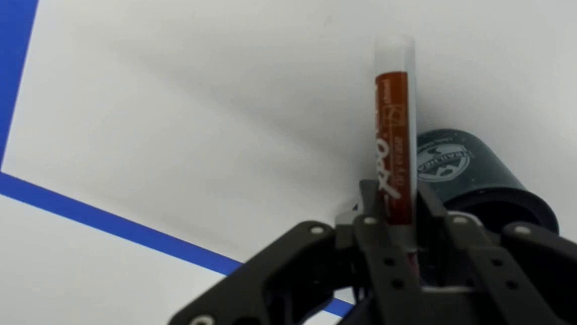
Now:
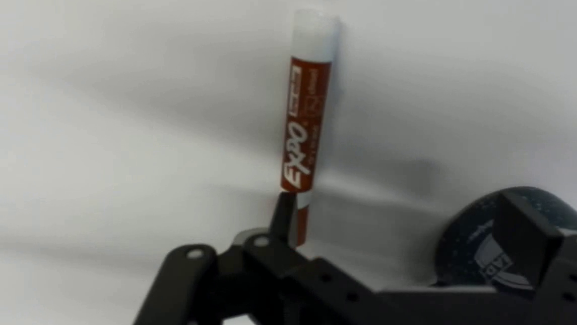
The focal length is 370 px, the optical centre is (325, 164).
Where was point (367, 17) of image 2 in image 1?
out of view
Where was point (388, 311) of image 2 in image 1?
on the gripper
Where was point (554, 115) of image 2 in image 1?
[488, 71]
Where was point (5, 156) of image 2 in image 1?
[96, 11]
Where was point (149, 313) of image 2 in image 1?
on the gripper
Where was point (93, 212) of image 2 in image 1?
[143, 68]
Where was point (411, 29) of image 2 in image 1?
out of view
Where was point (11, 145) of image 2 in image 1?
[102, 3]
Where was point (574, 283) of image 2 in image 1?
on the gripper
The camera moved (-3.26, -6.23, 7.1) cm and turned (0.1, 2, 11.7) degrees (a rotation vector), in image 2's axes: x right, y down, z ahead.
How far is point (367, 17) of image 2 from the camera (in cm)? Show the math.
Same point in image 1: out of view, so can't triangulate
Depth by eye ~ 15.9 cm
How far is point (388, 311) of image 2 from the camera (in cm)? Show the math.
Same point in image 1: it moves with the camera, so can't triangulate
Depth by eye ~ 7.7 cm
